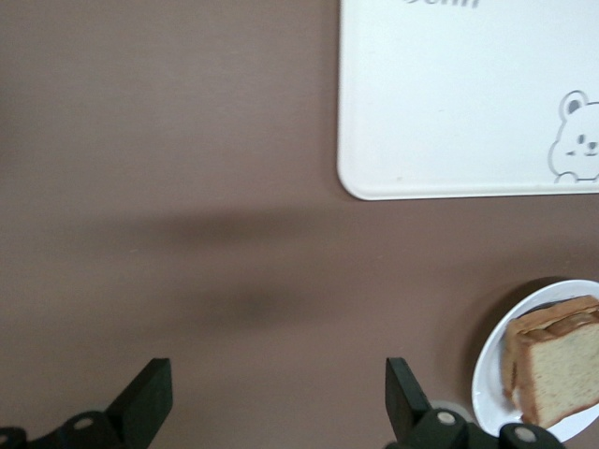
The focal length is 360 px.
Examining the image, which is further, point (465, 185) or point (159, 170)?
point (465, 185)

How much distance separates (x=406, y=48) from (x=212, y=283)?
281 millimetres

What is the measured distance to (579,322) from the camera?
0.385m

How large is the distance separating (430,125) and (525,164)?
12.4cm

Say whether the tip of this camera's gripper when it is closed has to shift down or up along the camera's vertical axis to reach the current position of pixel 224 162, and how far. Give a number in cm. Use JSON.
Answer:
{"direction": "up", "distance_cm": 12.0}

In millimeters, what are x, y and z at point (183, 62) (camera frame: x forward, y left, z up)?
(292, 96, 135)

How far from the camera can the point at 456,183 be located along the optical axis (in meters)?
0.373

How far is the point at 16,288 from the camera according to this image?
0.298 meters

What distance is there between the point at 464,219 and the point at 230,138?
0.836 ft

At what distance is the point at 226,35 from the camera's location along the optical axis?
0.967ft

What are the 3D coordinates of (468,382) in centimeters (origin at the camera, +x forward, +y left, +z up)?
(43.6, -20.1, -18.6)

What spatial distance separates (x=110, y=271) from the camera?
0.313m

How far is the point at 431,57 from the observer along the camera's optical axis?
0.338 metres

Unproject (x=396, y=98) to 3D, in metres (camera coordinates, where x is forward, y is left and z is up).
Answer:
(0.339, -0.088, 0.122)

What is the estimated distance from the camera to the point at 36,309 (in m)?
0.305

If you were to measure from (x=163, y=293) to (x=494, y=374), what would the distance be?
384 mm

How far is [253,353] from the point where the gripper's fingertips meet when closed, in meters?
0.209

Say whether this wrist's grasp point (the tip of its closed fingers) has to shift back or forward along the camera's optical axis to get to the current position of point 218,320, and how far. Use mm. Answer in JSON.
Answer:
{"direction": "forward", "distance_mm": 181}

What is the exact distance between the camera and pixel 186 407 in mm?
356

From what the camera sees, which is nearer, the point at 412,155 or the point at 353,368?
the point at 412,155

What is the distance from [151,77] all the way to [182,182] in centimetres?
8.7

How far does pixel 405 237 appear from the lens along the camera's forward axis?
37.3 cm

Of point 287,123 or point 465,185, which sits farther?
point 465,185

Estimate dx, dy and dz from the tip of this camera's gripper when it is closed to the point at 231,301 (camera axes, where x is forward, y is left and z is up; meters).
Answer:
(0.180, 0.057, -0.007)

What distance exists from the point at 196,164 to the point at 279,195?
3.06 inches
